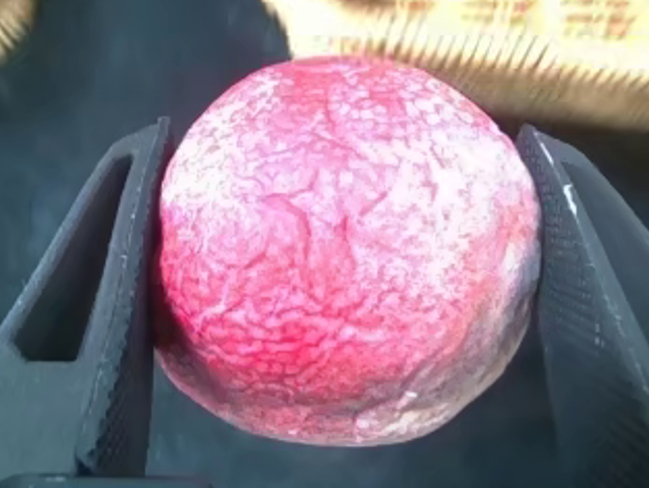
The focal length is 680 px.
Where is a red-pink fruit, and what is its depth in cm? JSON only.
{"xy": [347, 268], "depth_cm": 9.3}
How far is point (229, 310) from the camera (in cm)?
9.7
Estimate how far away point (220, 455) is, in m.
0.225
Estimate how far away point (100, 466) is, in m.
0.078
